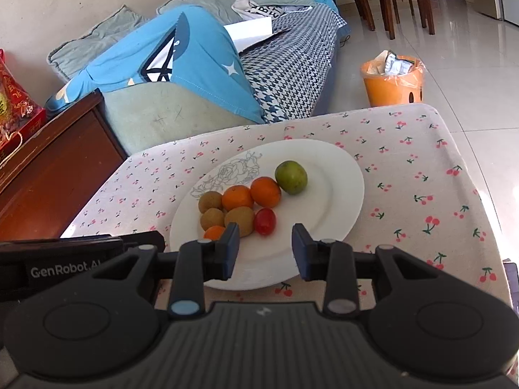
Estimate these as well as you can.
From this photo, how wide is the green fruit at (291, 176)? -> roughly 3 centimeters
The tomato at (265, 219): how wide? -> roughly 2 centimeters
Could you figure out which of the orange bin at (386, 90) and the green fruit at (291, 176) is farther away? -> the orange bin
